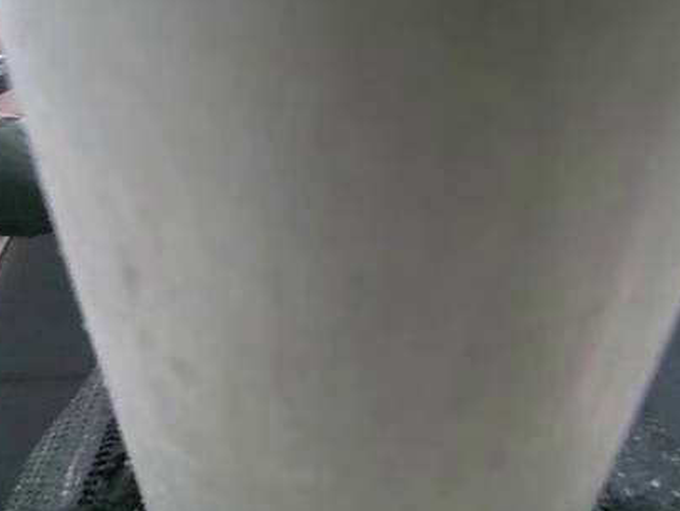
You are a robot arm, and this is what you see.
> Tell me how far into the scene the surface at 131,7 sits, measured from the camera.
3.7 centimetres
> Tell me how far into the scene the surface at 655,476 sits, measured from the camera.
6.7 centimetres
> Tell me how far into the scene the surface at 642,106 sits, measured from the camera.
4.1 centimetres
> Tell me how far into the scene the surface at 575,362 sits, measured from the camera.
5.2 centimetres
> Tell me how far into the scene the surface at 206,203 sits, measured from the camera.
4.3 centimetres
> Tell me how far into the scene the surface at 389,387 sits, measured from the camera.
5.0 centimetres
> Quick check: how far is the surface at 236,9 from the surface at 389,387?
2.8 centimetres
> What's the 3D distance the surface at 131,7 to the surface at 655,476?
6.2 centimetres
